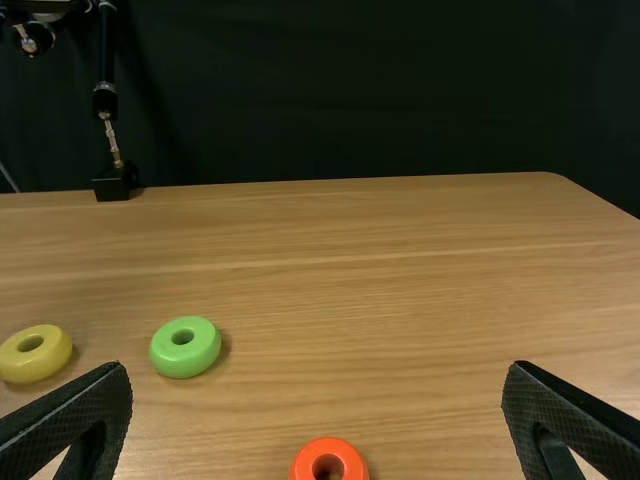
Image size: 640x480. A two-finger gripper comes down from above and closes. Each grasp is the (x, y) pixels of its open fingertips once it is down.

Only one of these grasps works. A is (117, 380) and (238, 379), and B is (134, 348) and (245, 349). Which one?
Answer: B

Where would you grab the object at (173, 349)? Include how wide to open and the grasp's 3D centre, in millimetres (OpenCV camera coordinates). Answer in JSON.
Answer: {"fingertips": [[138, 368], [233, 338]], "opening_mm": 73, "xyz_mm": [-98, 87, 302]}

